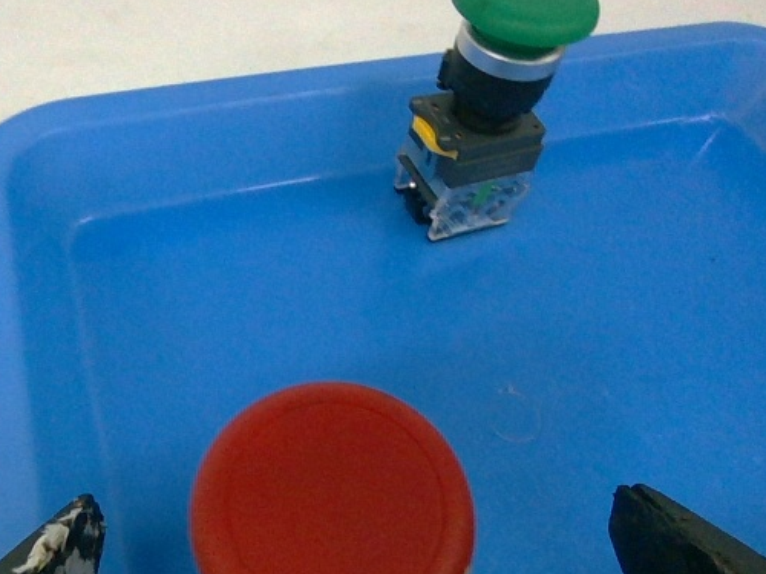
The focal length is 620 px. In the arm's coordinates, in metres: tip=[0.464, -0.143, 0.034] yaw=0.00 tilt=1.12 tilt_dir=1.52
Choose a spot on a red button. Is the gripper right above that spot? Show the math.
Red button: pixel (334, 522)
Spot straight below the gripper: (362, 515)
Offset right in the picture ≈ -0.007 m
Offset up in the picture ≈ -0.008 m
Picture right, in the arm's axes = (cos(yaw), sin(yaw)) = (cos(0.00), sin(0.00)) = (1.000, 0.000)
Picture up, in the arm's axes = (-sin(yaw), cos(yaw)) = (0.000, 1.000)
Move = offset right × picture right + offset up × picture up = -0.007 × (1.000, 0.000) + (-0.008) × (0.000, 1.000) = (-0.007, -0.008) m
Goal = tip + move = (0.464, -0.143) + (-0.007, -0.008) = (0.457, -0.151) m
Length of the move = √((-0.007)² + (-0.008)²) = 0.011 m
Lined up (within 0.02 m)? 0.011 < 0.02, so yes
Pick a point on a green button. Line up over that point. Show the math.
Green button: pixel (494, 121)
Spot straight below the gripper: (362, 515)
Offset right in the picture ≈ 0.048 m
Offset up in the picture ≈ 0.122 m
Picture right, in the arm's axes = (cos(yaw), sin(yaw)) = (cos(0.00), sin(0.00)) = (1.000, 0.000)
Picture up, in the arm's axes = (-sin(yaw), cos(yaw)) = (0.000, 1.000)
Move = offset right × picture right + offset up × picture up = 0.048 × (1.000, 0.000) + 0.122 × (0.000, 1.000) = (0.048, 0.122) m
Goal = tip + move = (0.464, -0.143) + (0.048, 0.122) = (0.512, -0.021) m
Length of the move = √(0.048² + 0.122²) = 0.131 m
Already lined up (within 0.02 m)? 0.131 ≥ 0.02, so no
